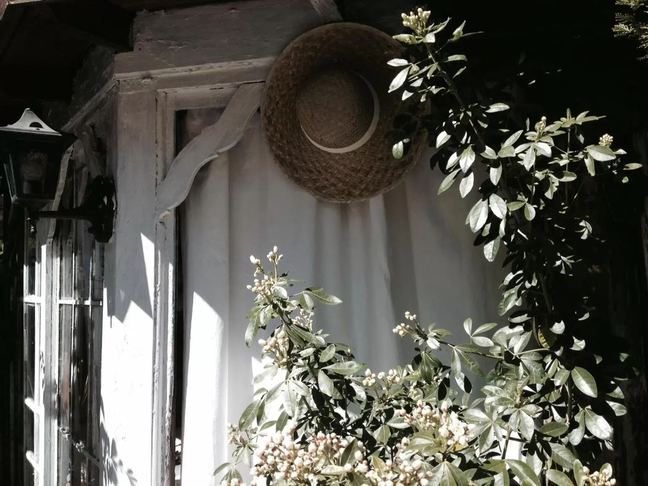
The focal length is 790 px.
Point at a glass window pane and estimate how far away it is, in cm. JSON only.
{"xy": [82, 374], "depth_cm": 213.2}
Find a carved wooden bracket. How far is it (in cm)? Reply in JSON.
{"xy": [207, 147], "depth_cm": 169.5}
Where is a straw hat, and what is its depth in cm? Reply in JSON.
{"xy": [336, 113], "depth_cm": 160.0}
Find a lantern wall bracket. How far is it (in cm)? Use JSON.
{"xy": [90, 210], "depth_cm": 178.6}
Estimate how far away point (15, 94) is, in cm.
214.1
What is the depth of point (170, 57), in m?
1.740
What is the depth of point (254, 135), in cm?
174.2
